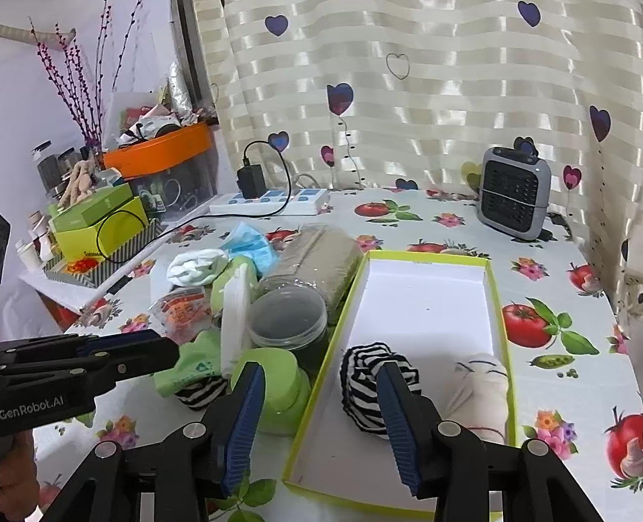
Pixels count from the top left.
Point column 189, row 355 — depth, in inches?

10.8

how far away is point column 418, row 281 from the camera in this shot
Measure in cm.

36.1

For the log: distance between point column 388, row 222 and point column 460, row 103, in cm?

27.4

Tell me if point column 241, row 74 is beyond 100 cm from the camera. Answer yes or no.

no

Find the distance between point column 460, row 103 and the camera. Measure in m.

0.477

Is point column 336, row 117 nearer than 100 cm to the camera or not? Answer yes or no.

yes

